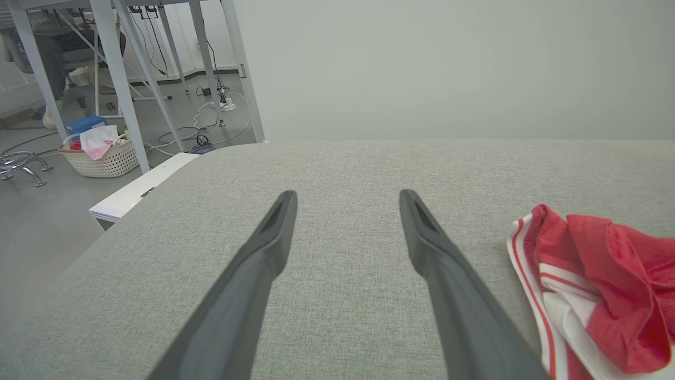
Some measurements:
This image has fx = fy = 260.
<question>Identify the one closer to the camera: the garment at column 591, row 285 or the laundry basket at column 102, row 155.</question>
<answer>The garment.</answer>
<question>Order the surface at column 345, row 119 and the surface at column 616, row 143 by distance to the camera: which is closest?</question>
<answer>The surface at column 616, row 143.</answer>
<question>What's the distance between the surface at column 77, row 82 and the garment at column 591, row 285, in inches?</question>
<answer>About 128.0 inches.</answer>
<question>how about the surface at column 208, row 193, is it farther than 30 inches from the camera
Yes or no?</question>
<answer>No.</answer>
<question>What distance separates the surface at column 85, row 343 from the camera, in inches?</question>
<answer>About 7.6 inches.</answer>
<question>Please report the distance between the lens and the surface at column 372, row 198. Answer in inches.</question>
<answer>About 12.0 inches.</answer>
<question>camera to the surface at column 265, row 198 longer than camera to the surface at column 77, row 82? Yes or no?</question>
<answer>No.</answer>
